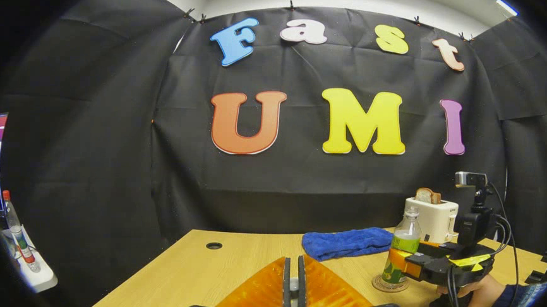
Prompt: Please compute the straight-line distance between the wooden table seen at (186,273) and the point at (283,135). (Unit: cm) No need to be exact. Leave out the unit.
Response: 62

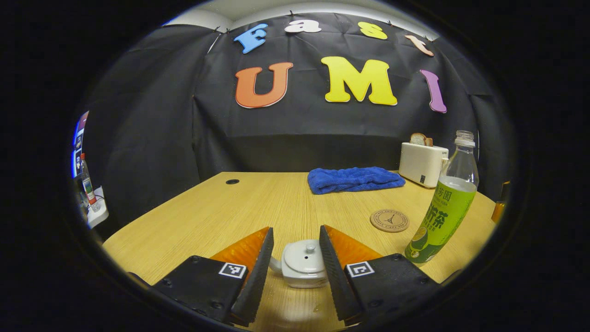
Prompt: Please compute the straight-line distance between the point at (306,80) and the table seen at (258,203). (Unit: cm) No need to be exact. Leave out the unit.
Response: 61

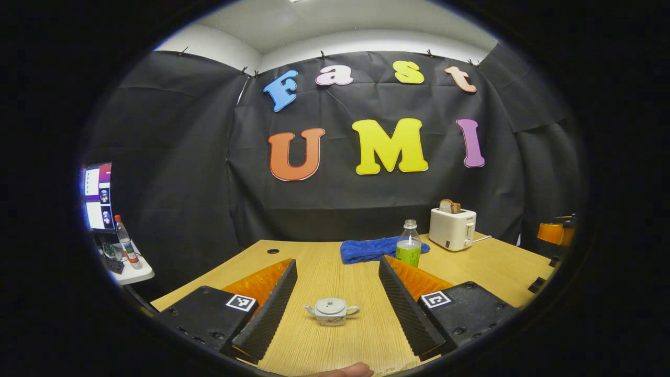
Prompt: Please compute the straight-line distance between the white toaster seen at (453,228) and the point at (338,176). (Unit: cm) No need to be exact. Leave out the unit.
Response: 54

